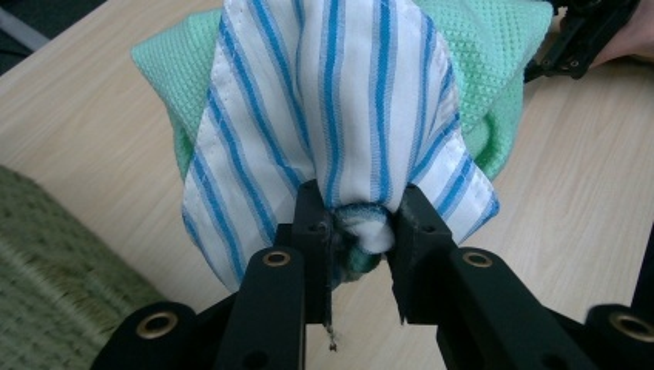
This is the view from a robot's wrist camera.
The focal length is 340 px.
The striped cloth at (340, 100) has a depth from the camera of 8.0 centimeters.
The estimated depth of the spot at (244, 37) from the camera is 9.2 centimeters.
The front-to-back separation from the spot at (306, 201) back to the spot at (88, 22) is 28.1 centimeters.
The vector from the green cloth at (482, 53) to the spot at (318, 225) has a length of 6.7 centimeters.
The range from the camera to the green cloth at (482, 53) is 9.4 centimeters.
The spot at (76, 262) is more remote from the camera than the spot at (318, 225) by 11.1 centimeters.
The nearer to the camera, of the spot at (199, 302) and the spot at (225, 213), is the spot at (225, 213).
